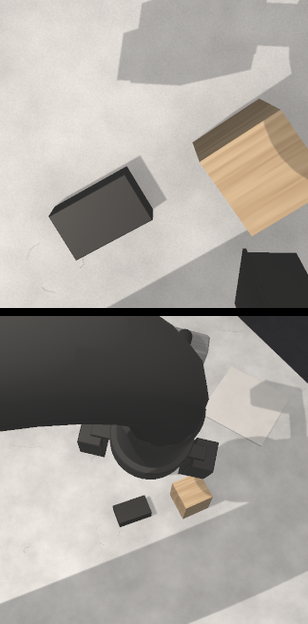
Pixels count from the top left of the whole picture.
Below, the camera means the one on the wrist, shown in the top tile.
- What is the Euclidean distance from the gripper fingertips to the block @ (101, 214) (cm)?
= 10.2
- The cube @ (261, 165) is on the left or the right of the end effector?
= right
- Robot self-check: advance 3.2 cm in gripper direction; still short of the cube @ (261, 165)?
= Yes.
